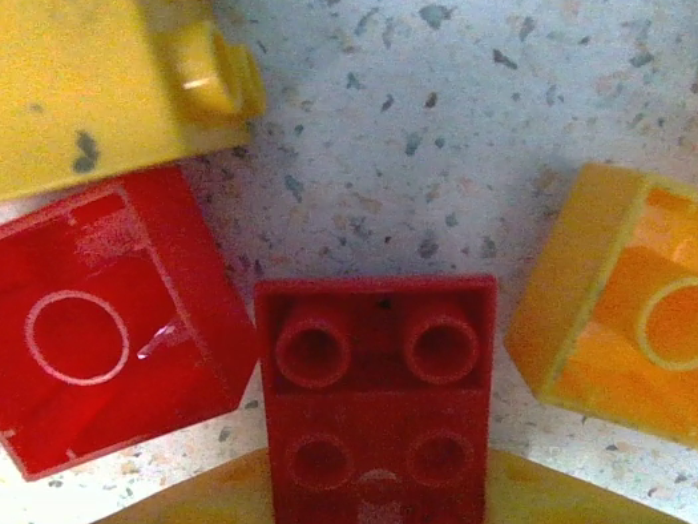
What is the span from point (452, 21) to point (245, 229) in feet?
0.144

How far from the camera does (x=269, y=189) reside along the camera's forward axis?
0.270 ft

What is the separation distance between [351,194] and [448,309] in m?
0.025

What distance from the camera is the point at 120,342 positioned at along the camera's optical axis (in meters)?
0.073

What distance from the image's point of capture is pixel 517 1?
0.245 ft

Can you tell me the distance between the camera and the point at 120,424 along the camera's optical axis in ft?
0.230

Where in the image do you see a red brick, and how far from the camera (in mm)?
(374, 452), 71 mm

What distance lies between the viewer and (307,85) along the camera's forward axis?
0.257 feet

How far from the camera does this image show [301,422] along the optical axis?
7.0cm

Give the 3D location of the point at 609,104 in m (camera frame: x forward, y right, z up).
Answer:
(0.078, 0.040, 0.024)

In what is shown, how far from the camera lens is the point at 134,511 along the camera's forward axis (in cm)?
6.9

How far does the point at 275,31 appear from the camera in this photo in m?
0.077

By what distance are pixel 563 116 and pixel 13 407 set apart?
0.087 metres

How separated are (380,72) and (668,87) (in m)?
0.043

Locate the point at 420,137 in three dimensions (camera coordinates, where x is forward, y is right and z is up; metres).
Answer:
(0.080, 0.011, 0.019)
